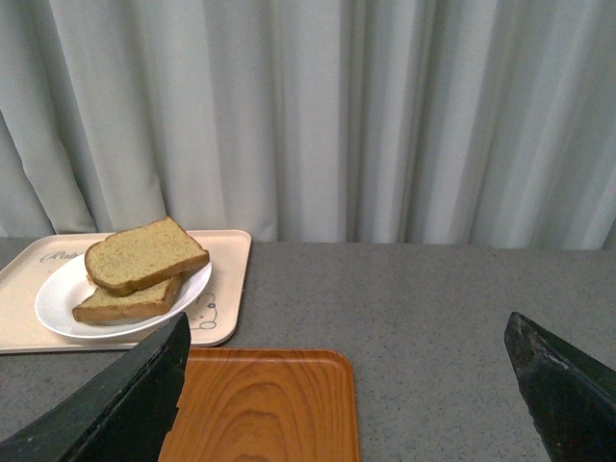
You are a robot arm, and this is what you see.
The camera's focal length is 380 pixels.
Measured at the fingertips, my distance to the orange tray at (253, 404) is 34.0 centimetres.
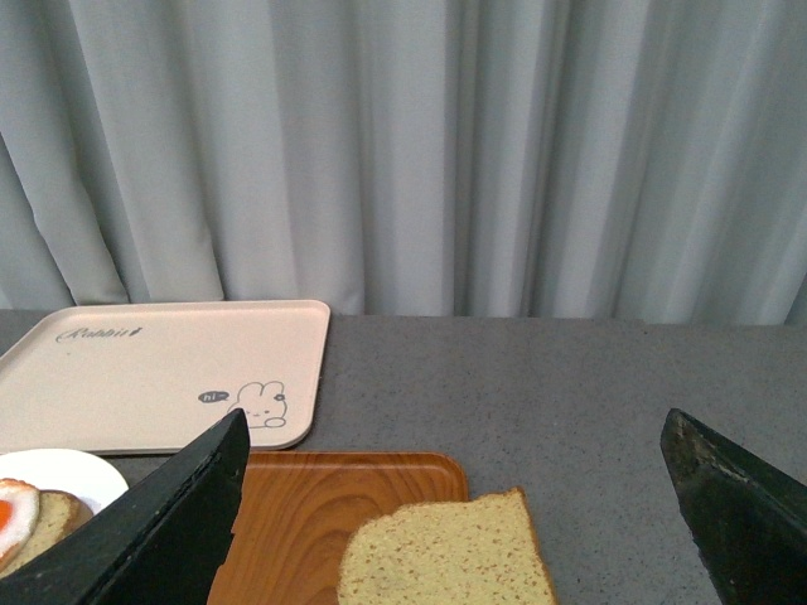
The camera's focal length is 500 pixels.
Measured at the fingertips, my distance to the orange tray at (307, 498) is 36.5 centimetres.
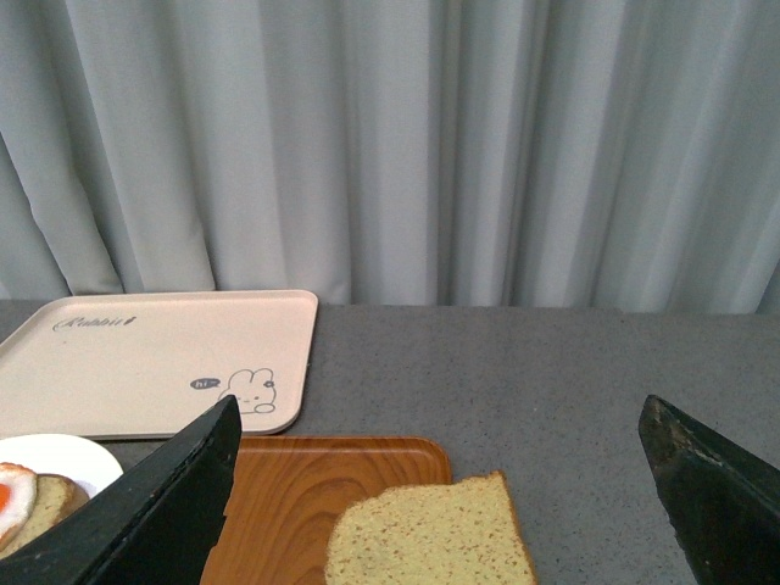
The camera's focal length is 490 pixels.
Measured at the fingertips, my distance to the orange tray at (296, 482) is 36.5 centimetres.
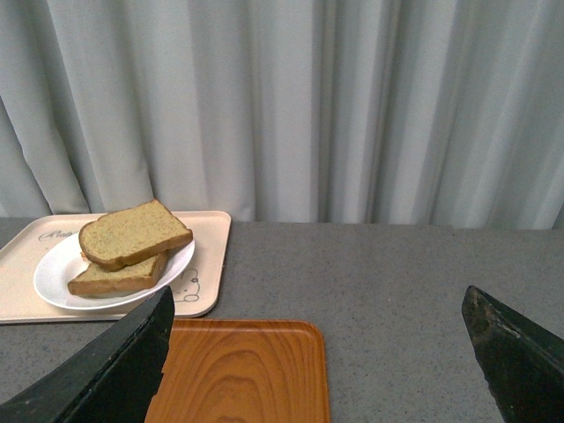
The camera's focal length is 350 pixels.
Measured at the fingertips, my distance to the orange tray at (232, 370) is 34.1 centimetres.
